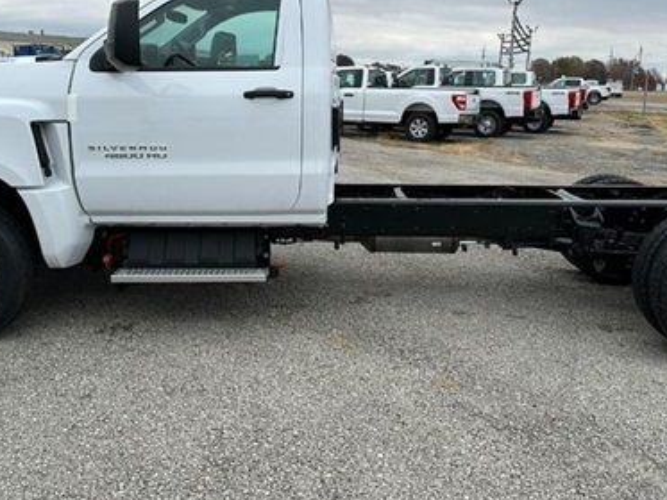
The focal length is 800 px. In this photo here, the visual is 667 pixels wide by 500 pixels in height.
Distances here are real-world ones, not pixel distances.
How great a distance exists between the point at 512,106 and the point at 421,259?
53.9ft

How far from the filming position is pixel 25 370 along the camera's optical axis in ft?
14.5

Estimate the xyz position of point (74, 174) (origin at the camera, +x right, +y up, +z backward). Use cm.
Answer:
(-150, 44, -465)

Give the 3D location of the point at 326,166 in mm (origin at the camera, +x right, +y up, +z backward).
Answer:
(-42, 493, -4695)

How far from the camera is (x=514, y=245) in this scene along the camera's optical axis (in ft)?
17.3

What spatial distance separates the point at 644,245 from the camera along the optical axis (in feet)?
15.7

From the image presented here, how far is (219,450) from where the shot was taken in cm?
358

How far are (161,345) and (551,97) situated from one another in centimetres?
2453

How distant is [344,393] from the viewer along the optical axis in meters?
4.17

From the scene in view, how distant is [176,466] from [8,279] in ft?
6.17

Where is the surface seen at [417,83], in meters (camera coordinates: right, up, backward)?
(2.32, 4.62, -21.77)

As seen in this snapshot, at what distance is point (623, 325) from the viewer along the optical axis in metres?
5.36

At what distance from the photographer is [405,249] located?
5210 mm

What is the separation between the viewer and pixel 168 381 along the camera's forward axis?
4304mm

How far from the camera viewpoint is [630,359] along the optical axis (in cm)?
474

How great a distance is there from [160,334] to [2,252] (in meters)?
1.04

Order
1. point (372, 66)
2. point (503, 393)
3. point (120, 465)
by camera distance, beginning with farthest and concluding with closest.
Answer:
1. point (372, 66)
2. point (503, 393)
3. point (120, 465)

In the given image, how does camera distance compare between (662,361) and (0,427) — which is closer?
(0,427)

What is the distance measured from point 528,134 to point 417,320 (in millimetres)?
20291

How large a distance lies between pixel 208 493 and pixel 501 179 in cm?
1031

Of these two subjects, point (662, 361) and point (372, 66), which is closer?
point (662, 361)

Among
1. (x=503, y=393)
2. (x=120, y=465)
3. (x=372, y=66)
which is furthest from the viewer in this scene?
(x=372, y=66)

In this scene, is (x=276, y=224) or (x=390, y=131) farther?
(x=390, y=131)
